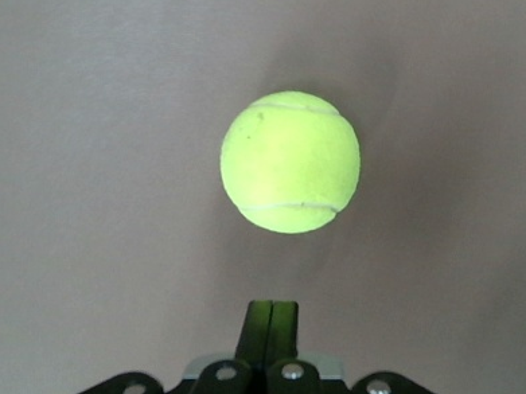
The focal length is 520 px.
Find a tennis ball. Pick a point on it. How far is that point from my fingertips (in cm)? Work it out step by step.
Where the fingertips would meet: pixel (271, 330), depth ≈ 16.4 cm
Tennis ball: pixel (289, 162), depth ≈ 22.7 cm
Forward = object depth - fingertip depth = 22.7 - 16.4 = 6.3 cm
Right of the fingertips ≈ 0.4 cm
Down from the fingertips ≈ -5.0 cm
Distance = √(forward² + right² + down²) = √(6.3² + 0.4² + (-5.0)²) = 8.1 cm
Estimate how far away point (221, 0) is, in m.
0.258
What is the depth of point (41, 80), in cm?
25.4
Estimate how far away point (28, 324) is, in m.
0.270
